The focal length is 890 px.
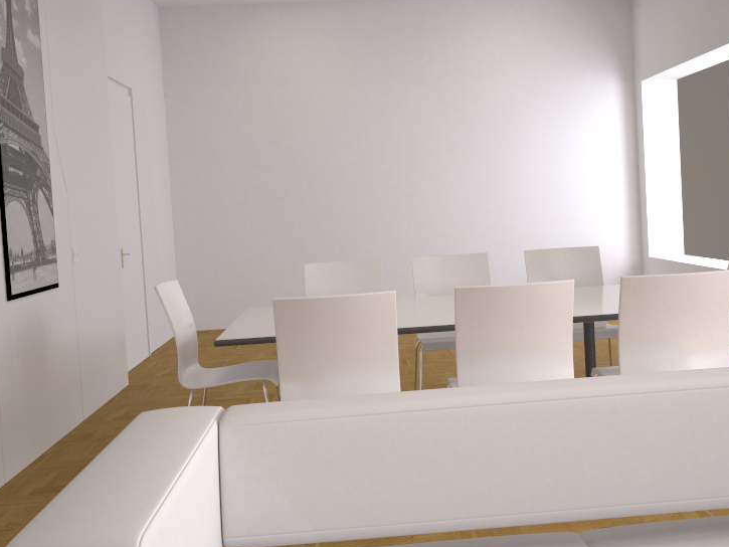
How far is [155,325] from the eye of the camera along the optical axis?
28.6ft

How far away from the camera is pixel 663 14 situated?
874cm

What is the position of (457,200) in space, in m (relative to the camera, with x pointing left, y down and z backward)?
(-1.03, -0.81, -9.84)

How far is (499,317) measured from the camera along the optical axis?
3.47m

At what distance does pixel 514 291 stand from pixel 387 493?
1751 millimetres

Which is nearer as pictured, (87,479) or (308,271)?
(87,479)

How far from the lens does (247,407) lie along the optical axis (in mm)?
1890

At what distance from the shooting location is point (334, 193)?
981 cm

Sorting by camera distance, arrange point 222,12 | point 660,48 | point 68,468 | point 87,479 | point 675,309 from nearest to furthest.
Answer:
point 87,479, point 675,309, point 68,468, point 660,48, point 222,12

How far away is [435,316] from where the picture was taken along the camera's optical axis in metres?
4.19

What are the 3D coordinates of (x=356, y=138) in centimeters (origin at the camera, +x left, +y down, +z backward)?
(9, -149, -976)

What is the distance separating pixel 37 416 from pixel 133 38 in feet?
14.9

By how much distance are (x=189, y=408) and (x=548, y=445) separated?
2.47 ft

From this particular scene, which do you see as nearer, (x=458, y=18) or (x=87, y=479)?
(x=87, y=479)

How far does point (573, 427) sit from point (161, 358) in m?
6.71

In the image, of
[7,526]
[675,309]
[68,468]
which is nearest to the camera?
[675,309]

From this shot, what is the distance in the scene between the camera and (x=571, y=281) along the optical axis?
3.44 metres

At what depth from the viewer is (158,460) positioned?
1.53 metres

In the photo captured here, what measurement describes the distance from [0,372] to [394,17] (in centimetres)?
646

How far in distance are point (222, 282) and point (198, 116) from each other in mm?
1816

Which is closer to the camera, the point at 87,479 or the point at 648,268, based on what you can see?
the point at 87,479

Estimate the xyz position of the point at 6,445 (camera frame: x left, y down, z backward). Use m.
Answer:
(1.76, 0.85, -4.56)

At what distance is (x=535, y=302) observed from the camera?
136 inches
